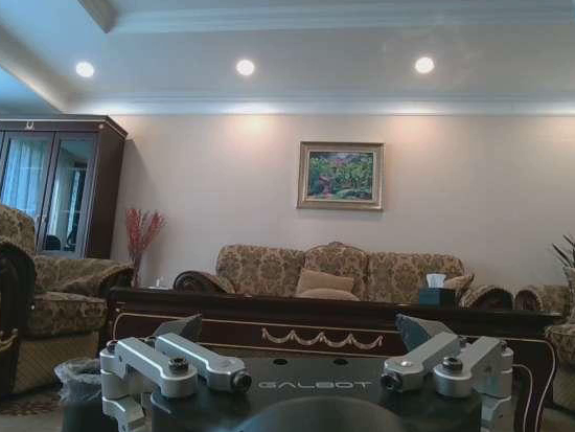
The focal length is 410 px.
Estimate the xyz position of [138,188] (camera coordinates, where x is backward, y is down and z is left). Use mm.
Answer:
(-4071, -271, 1490)

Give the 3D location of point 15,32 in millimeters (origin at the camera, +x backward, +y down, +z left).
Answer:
(-3361, -1516, 2254)

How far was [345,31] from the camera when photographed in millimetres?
3142

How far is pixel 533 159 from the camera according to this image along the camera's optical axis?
3739mm

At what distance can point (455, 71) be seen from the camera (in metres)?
3.603

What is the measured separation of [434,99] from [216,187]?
225.8cm

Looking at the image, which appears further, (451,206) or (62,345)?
(451,206)

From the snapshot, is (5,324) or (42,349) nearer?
(5,324)

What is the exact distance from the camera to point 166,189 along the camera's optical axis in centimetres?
404.1

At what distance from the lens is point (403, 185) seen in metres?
3.810

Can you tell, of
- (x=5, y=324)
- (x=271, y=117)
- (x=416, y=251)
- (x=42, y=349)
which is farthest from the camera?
(x=271, y=117)

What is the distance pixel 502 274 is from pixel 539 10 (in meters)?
2.048

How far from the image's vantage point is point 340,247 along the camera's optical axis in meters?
3.553

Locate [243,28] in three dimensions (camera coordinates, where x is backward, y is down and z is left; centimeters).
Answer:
(-317.0, -143.9, 34.2)

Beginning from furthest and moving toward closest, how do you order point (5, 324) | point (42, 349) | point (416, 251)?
point (416, 251), point (42, 349), point (5, 324)

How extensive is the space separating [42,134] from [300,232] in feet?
8.578

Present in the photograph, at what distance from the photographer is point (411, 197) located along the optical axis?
377.9 cm

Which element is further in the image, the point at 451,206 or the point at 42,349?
the point at 451,206

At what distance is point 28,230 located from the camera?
2.495m

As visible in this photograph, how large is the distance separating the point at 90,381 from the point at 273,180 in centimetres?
303.2

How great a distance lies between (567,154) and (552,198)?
1.449 feet

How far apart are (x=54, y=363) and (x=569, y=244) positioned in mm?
3938

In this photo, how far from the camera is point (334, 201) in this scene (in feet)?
12.612
